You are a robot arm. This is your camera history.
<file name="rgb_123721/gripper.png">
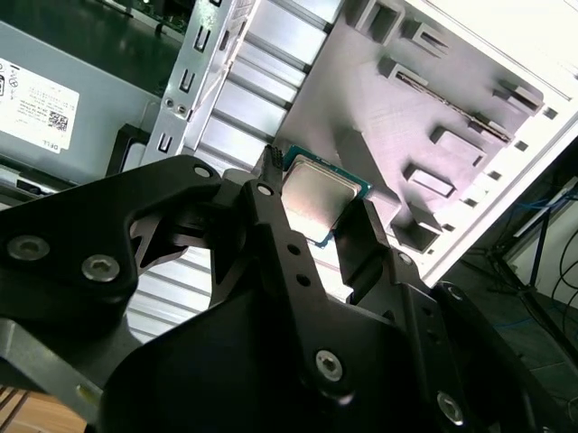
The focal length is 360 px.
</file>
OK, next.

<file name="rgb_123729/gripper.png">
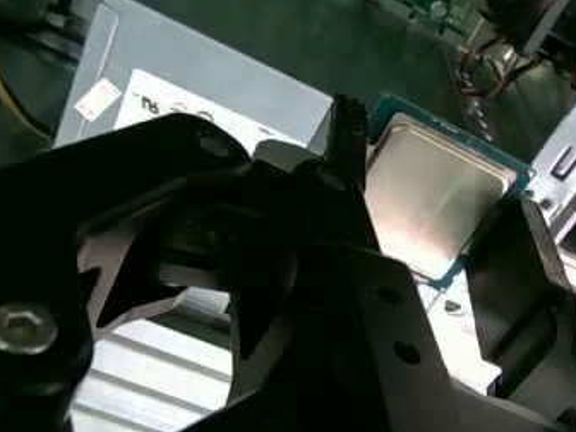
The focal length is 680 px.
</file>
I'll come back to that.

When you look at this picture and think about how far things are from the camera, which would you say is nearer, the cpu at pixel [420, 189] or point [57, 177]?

point [57, 177]

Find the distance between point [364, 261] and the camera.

9.4 centimetres

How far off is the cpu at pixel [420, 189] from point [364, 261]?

5.8 centimetres

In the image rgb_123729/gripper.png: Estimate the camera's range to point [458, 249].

15.5 centimetres

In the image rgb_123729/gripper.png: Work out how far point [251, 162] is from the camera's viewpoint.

11.6 centimetres

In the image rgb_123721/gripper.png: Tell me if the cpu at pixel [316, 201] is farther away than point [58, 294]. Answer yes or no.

yes

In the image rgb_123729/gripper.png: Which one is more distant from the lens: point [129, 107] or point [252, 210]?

point [129, 107]

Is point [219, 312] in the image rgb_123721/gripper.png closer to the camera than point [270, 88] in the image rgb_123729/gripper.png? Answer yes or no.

yes

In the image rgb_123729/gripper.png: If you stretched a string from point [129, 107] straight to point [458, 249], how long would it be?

12.2 centimetres

